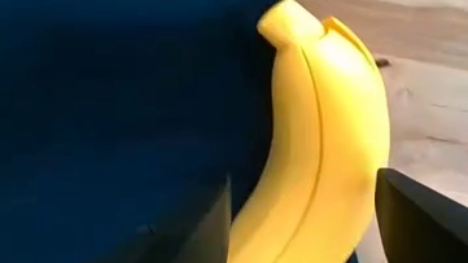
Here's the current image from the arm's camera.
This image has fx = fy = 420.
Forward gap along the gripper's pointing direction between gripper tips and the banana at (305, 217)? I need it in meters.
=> The banana at (305, 217): 0.006 m.
